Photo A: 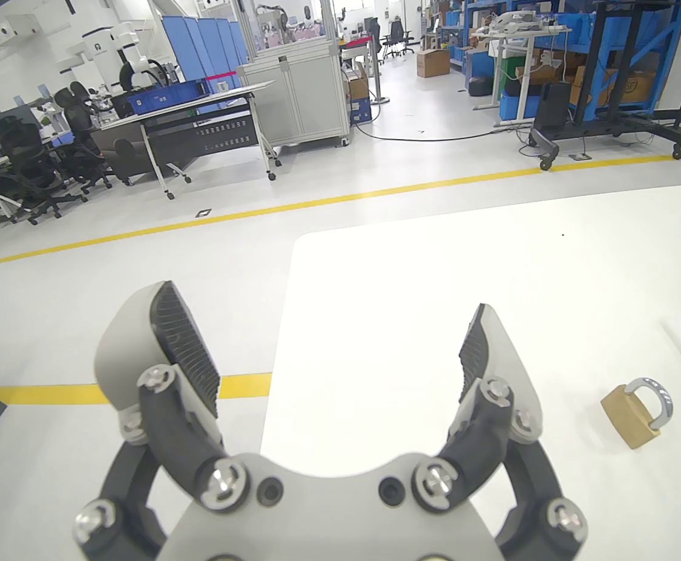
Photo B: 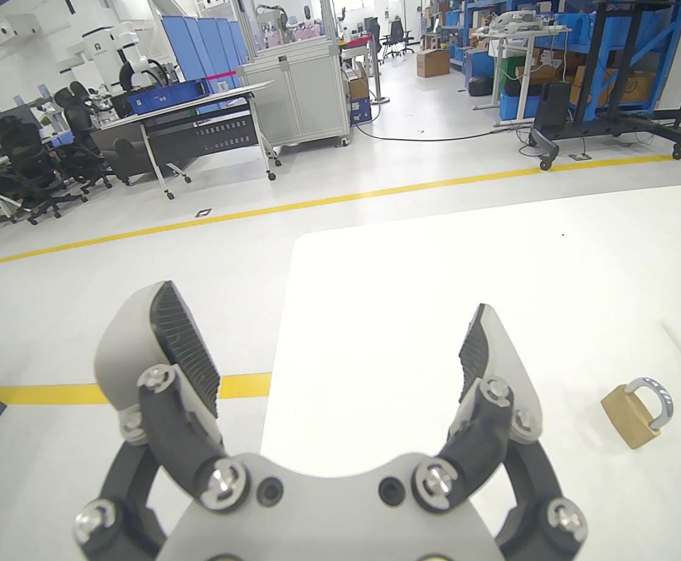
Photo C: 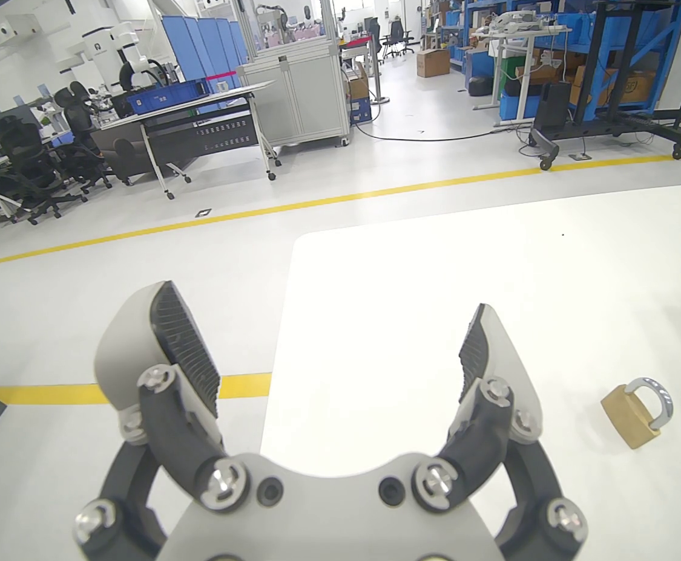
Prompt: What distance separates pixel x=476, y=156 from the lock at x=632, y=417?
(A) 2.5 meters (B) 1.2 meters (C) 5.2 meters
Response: (A) 2.5 meters

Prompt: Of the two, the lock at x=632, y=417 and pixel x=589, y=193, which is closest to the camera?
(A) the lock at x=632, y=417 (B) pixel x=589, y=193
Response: (A) the lock at x=632, y=417

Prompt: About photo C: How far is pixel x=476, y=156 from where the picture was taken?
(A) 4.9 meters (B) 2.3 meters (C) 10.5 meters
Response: (B) 2.3 meters

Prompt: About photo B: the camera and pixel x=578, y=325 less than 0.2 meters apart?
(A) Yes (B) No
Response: (B) No

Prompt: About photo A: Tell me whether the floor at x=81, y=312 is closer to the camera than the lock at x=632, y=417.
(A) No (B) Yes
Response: (A) No

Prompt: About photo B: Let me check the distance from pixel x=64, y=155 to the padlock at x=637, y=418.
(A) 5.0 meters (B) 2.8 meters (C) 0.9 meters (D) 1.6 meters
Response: (A) 5.0 meters

